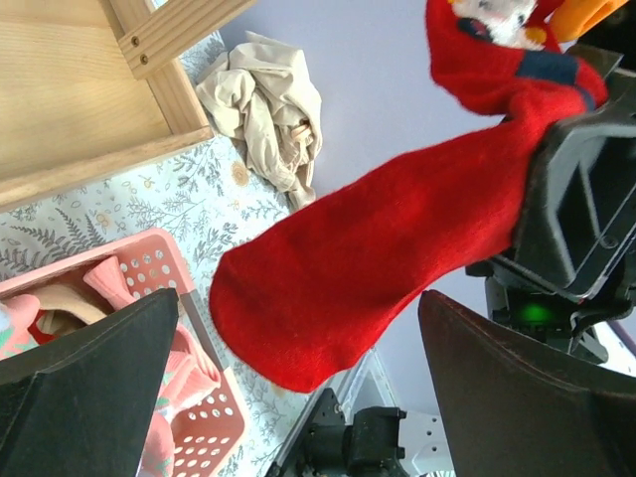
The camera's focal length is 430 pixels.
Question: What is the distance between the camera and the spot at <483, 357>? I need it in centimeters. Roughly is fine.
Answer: 10 centimeters.

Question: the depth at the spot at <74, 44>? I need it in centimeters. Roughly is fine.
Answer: 43 centimeters.

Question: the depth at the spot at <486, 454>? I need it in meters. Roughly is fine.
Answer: 0.10 meters.

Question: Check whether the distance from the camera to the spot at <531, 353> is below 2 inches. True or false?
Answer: False.

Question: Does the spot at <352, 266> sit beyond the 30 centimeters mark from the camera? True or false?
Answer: False.

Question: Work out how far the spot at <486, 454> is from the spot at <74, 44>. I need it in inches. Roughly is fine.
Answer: 20 inches.

